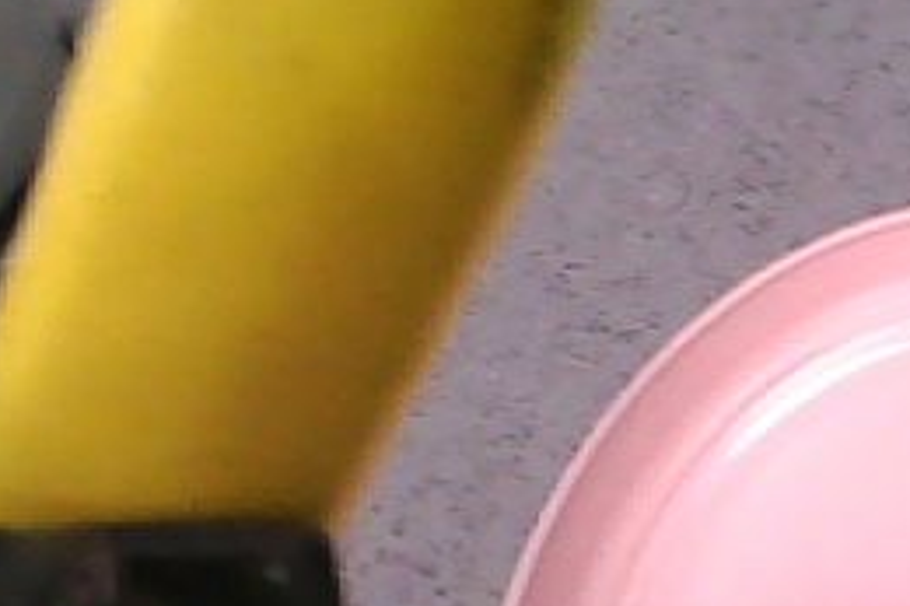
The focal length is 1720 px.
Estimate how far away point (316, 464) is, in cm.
15.3
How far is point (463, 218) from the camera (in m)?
0.14
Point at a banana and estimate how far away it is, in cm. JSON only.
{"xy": [341, 12], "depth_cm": 12.8}
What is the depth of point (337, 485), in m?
0.16
